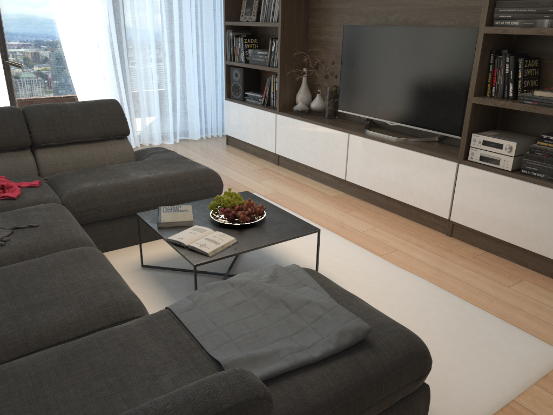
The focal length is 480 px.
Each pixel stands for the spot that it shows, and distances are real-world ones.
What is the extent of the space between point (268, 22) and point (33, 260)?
128 inches

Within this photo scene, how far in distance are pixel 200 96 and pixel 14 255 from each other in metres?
3.88

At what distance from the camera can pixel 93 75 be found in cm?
459

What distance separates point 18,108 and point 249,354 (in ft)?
8.69

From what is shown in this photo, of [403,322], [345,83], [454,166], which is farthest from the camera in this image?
[345,83]

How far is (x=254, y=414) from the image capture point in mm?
925

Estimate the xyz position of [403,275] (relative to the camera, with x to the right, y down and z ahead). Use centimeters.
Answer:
(71, 38, 266)

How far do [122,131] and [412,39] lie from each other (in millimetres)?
2141

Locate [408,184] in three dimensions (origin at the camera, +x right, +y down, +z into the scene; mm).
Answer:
(932, -162, 3382)

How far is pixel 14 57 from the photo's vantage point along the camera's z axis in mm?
4724

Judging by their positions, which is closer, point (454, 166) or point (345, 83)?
point (454, 166)

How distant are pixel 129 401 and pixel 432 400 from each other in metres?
1.13

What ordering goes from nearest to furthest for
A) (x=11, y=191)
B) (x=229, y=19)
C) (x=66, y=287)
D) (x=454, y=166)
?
(x=66, y=287)
(x=11, y=191)
(x=454, y=166)
(x=229, y=19)

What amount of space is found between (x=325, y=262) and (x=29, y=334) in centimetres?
168

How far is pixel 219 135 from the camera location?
5.78m

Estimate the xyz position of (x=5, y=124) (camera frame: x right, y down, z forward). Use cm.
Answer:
(-171, -52, 303)

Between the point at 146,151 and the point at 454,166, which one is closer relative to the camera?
the point at 454,166

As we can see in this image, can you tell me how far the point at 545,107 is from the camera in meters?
2.54

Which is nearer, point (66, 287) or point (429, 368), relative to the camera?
point (429, 368)

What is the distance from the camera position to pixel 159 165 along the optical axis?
3.20 meters

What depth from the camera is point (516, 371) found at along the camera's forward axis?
1941 mm

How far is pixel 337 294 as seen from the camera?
5.57ft

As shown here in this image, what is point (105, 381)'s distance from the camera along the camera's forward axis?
1277 mm
